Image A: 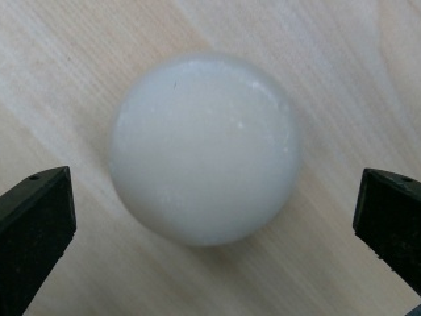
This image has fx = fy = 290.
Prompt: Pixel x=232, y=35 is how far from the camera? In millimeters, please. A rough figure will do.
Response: 119

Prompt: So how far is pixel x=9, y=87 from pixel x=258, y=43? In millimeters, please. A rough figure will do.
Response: 107

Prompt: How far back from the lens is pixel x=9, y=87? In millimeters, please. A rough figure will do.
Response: 114

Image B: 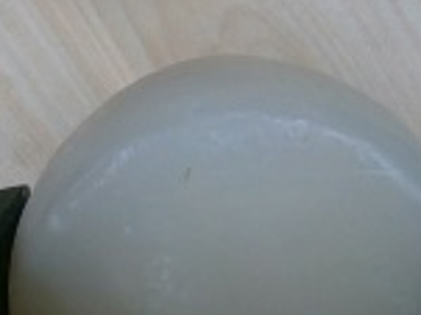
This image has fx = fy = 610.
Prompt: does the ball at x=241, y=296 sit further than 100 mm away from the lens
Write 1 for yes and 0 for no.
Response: 0

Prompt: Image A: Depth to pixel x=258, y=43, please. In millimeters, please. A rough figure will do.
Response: 120

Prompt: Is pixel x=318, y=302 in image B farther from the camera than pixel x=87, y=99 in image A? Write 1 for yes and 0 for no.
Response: 0

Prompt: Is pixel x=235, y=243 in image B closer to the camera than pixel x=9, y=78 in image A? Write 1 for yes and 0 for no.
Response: 1

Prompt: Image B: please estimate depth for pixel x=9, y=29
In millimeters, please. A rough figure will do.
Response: 182

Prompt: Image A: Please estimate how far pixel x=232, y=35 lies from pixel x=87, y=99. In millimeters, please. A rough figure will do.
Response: 67

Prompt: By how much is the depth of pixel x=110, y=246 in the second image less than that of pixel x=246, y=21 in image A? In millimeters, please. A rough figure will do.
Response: 44

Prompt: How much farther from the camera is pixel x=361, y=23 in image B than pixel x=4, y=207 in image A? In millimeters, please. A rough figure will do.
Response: 132

